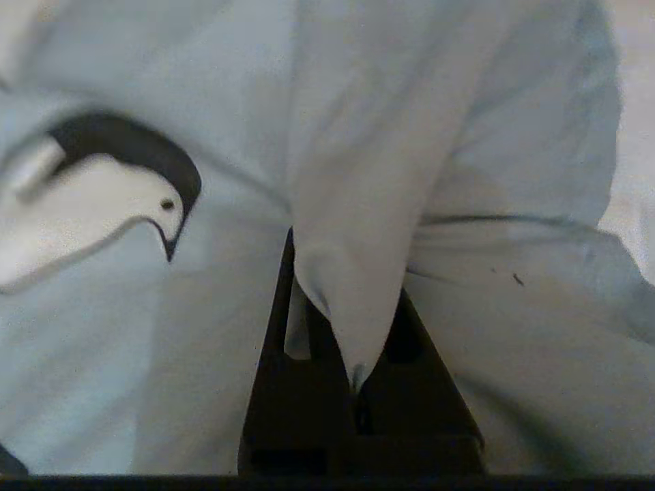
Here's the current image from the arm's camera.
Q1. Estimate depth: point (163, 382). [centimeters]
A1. 24.1

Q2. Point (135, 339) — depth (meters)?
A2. 0.252

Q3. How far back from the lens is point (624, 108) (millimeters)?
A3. 309

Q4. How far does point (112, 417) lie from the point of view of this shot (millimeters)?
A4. 240

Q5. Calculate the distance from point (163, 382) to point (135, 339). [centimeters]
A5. 3.2

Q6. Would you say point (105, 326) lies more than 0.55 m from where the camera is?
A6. Nope.

